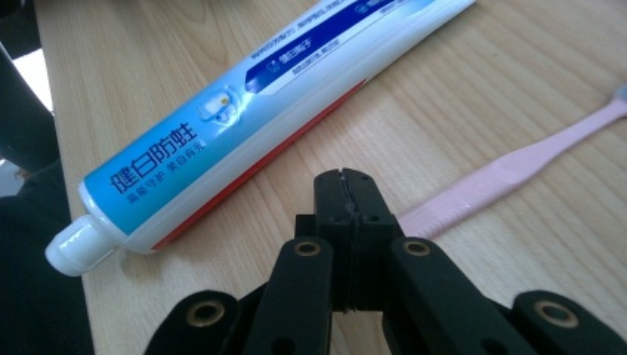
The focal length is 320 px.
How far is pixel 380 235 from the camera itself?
75 millimetres

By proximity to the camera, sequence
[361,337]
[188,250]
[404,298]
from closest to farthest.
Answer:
[404,298] < [361,337] < [188,250]

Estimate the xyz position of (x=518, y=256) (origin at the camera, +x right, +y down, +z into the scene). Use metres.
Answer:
(0.070, 0.027, 0.109)

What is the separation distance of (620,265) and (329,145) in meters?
0.107

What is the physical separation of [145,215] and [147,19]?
0.153 meters

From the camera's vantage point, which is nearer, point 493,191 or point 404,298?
point 404,298

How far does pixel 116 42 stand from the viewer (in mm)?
198

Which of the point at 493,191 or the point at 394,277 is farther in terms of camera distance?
the point at 493,191

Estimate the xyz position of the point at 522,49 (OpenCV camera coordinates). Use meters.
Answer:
(0.093, -0.056, 0.141)

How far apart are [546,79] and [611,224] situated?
0.062 m

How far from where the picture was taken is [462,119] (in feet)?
0.435

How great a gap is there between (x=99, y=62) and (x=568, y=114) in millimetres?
243

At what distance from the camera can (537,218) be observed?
4.42 inches

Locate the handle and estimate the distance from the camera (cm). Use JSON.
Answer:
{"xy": [510, 173], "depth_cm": 12.0}

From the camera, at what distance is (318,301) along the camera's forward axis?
0.055m

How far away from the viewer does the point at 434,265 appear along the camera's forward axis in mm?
65

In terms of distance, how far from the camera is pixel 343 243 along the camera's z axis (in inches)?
2.98

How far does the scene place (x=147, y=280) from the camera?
0.130 meters
